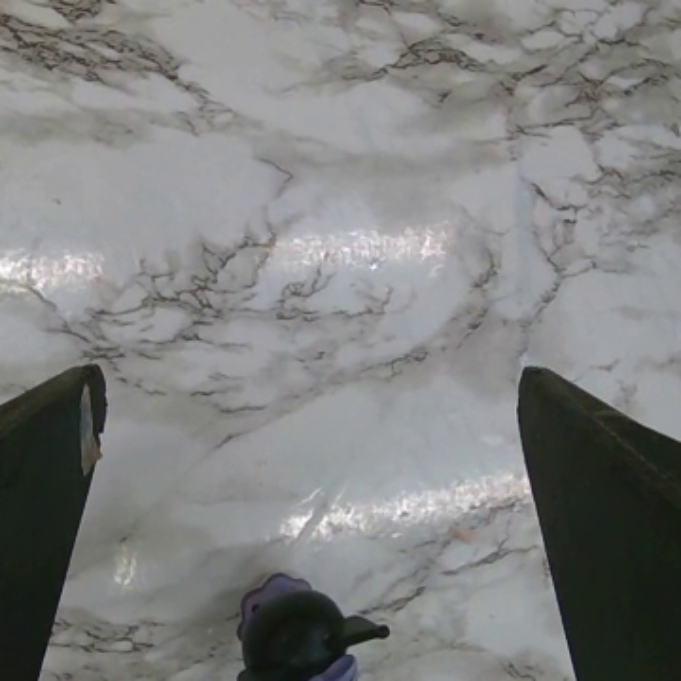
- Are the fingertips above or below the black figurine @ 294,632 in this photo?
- above
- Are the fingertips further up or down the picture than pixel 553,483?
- up
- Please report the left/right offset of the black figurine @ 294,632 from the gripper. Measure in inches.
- 0.4 inches left
